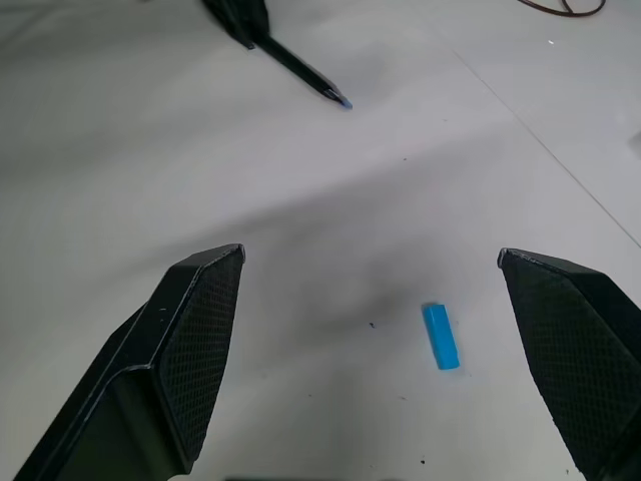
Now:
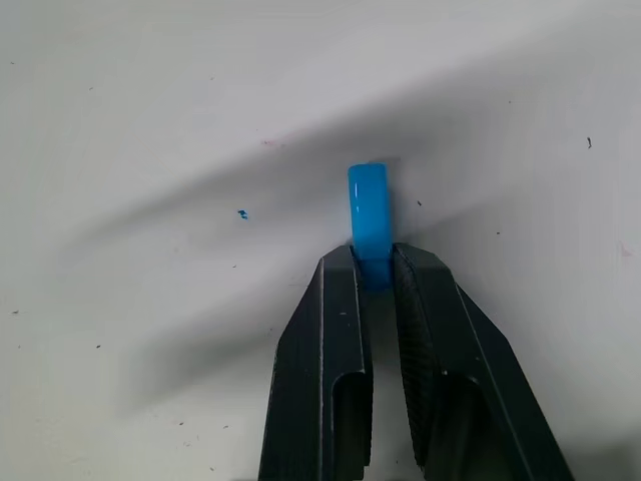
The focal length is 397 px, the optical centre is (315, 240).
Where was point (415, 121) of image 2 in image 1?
[445, 276]
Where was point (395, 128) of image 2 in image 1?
[436, 280]
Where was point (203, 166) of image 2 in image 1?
[339, 300]
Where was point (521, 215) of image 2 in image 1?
[500, 329]
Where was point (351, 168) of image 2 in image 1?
[420, 306]
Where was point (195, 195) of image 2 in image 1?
[337, 317]
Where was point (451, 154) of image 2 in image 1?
[464, 295]
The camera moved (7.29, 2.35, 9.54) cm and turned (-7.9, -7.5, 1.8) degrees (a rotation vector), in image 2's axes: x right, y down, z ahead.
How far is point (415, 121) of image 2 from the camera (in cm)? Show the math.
Same point in image 1: (445, 276)
Lens distortion: small
Without the rotation = (445, 276) rotated by (7.9, 7.5, -1.8) degrees = (505, 216)
Disparity in y = 216 - 121 = 95 px
Pixels from centre = 216 - 240 = -24 px
Depth = (focal length * move down - pixels from centre * move ahead) / disparity = (397 * 2.35 - (-24) * 9.54) / 95 = (932.95 - (-228.96)) / 95 = 1161.91 / 95 = 12.2 cm
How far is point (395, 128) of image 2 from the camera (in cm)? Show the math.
Same point in image 1: (436, 280)
Lens distortion: small
Without the rotation = (436, 280) rotated by (7.9, 7.5, -1.8) degrees = (495, 221)
Disparity in x = 495 - 395 = 100 px
Pixels from centre = 495 - 315 = 180 px
Depth = (focal length * move right - pixels from centre * move ahead) / disparity = (397 * 7.29 - 180 * 9.54) / 100 = (2894.13 - 1717.2) / 100 = 1176.93 / 100 = 11.8 cm
